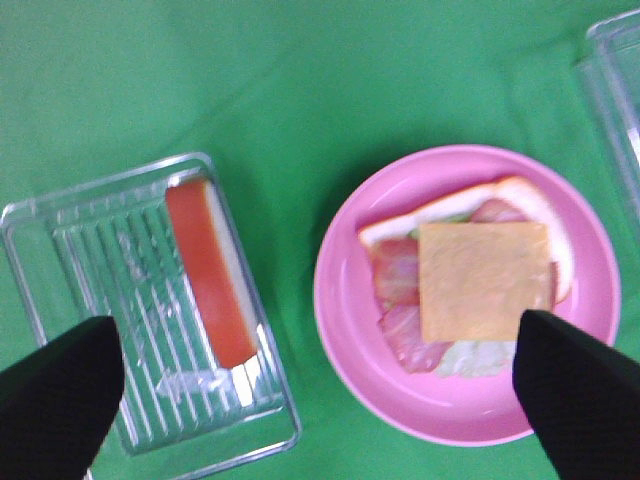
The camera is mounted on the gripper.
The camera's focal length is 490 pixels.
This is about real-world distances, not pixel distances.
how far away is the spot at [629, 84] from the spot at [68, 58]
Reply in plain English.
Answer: Looks like 41.7 cm.
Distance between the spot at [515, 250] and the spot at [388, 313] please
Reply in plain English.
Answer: The distance is about 9.6 cm.
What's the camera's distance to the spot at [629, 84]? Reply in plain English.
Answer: Depth: 38.1 cm.
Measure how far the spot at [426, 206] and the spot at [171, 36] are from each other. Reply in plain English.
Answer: Looks like 22.1 cm.
